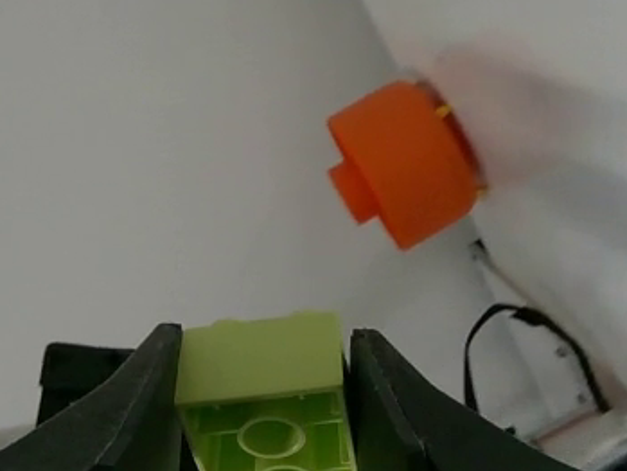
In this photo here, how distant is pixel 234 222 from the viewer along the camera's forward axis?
0.852 m

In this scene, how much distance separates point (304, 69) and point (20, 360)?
49.1 centimetres

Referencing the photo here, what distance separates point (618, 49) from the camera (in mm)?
310

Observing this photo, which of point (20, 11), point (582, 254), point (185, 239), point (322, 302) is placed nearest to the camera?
point (582, 254)

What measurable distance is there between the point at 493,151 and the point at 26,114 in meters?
0.509

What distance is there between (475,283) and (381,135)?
377mm

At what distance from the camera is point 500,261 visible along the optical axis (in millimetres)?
820

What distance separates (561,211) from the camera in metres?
0.506

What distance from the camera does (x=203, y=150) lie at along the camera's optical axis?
82.1 cm

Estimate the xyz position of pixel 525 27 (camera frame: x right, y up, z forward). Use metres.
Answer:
(0.116, 0.114, 0.389)

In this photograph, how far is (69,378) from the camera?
350 mm

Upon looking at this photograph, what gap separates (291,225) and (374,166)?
266 millimetres

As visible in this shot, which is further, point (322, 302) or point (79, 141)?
point (322, 302)

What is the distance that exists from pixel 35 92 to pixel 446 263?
54.0cm

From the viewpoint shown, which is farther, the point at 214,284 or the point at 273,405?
the point at 214,284

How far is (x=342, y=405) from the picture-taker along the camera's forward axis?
0.441 feet

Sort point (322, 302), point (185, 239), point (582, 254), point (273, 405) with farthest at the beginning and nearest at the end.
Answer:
point (322, 302) → point (185, 239) → point (582, 254) → point (273, 405)

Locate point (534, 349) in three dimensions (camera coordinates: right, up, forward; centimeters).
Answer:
(25.8, -13.3, 83.8)

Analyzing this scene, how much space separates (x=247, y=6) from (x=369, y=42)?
146mm

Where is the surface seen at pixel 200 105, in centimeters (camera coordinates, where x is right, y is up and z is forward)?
(-13.0, 15.0, 80.6)

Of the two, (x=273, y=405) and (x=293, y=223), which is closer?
(x=273, y=405)

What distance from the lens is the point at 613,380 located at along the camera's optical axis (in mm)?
632

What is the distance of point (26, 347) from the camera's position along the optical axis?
0.847 meters
